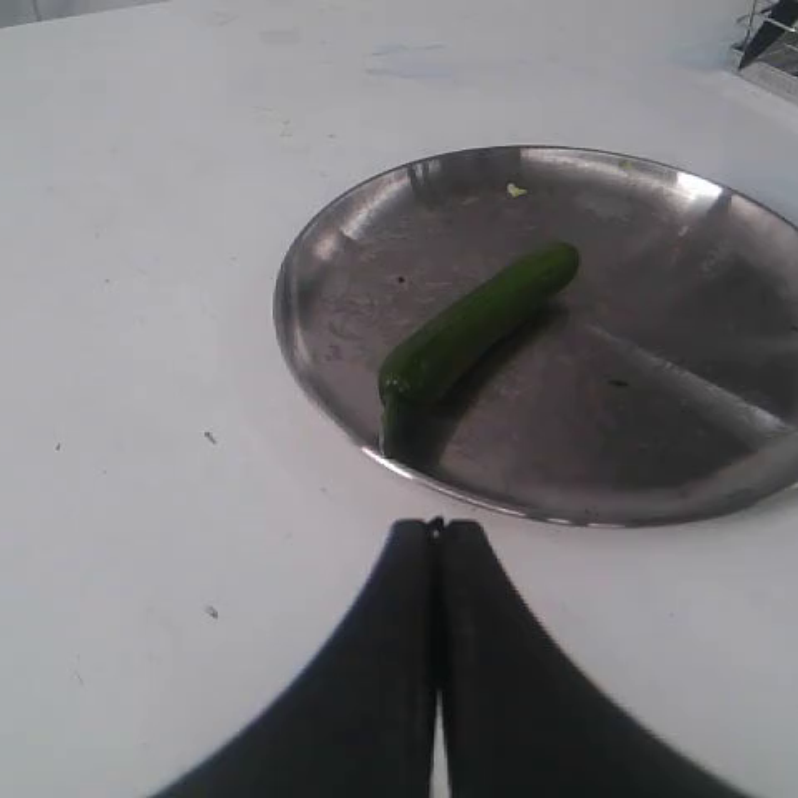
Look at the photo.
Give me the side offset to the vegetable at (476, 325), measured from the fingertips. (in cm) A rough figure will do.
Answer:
2 centimeters to the right or so.
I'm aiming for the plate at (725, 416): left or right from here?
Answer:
From what I can see, right.
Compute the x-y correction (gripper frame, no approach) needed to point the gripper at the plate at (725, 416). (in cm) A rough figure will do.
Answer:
Go 11 centimeters to the right and 6 centimeters down.
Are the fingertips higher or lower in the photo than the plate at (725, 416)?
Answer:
The fingertips are lower in the photo.
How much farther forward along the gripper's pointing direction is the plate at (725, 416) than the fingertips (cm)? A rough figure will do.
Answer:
Roughly 18 centimeters ahead of the tips.
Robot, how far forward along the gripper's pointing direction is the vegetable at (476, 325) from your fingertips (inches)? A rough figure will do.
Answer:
8 inches along the approach axis.
